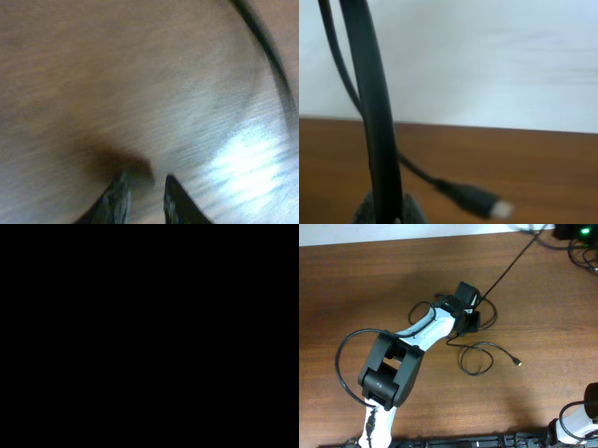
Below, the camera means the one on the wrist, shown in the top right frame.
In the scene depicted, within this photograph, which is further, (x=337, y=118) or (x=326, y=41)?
(x=337, y=118)

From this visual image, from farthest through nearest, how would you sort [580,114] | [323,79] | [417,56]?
[323,79] > [580,114] > [417,56]

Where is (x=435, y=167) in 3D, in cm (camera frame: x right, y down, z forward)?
(-2.3, 8.4, 52.4)

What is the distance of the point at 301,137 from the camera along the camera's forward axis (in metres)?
0.609

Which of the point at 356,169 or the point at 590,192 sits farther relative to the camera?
the point at 356,169

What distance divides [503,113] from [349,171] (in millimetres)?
268

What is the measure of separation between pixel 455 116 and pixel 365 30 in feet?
1.524

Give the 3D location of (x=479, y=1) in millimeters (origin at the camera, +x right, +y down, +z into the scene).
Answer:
(31, -115, 349)

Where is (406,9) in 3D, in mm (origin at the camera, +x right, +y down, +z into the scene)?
(-48, -117, 373)

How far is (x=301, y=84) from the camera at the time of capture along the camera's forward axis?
547 mm

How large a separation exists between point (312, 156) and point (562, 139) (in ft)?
1.354

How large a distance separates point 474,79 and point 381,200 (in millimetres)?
385

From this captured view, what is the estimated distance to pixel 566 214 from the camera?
1.491ft

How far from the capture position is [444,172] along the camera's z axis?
20.33 inches

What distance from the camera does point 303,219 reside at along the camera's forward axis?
515mm

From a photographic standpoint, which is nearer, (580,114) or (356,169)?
(580,114)

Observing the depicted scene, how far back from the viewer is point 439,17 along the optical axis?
1.233 ft

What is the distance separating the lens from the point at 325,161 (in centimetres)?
56.7

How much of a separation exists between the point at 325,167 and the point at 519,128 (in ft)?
1.079

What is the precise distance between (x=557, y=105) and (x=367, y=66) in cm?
42.4

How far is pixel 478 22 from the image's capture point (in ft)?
1.221

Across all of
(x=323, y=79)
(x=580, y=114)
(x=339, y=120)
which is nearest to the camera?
(x=580, y=114)

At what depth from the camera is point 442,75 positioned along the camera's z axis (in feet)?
1.510
